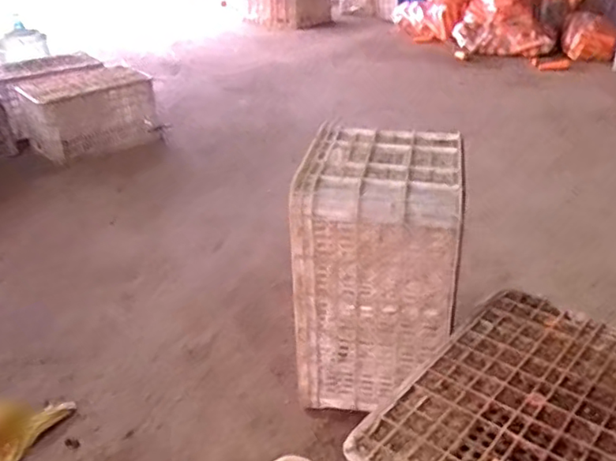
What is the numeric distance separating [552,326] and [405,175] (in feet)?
1.14

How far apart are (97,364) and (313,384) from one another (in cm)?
49.6

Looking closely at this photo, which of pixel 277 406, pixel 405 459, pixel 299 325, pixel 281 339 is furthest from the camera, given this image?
pixel 281 339

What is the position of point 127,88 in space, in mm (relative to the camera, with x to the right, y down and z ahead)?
(-727, -571, 2445)

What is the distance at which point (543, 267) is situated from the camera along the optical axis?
1609mm

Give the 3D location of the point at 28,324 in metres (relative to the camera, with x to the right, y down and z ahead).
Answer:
(-0.675, 0.228, 1.468)

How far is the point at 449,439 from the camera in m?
0.82

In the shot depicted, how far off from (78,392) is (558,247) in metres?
1.29

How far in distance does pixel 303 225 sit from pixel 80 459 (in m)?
0.60

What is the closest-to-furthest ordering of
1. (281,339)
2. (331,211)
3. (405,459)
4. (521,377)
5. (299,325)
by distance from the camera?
1. (405,459)
2. (521,377)
3. (331,211)
4. (299,325)
5. (281,339)

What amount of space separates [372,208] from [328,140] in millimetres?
224

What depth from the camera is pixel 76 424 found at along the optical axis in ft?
3.96

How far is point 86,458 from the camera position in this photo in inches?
44.08

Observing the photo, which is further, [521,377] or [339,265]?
[339,265]

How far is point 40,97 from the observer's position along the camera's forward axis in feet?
7.39

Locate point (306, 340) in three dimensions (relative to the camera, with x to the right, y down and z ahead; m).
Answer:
(-0.002, 0.208, 1.144)

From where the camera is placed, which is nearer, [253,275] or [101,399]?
[101,399]

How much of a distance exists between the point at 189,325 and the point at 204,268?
0.752 feet

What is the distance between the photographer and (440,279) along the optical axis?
1.03 m

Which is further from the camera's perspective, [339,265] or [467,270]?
[467,270]

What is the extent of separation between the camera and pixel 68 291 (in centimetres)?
160.9

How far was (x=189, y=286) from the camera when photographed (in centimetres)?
160.1

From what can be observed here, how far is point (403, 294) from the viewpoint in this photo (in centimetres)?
106.2
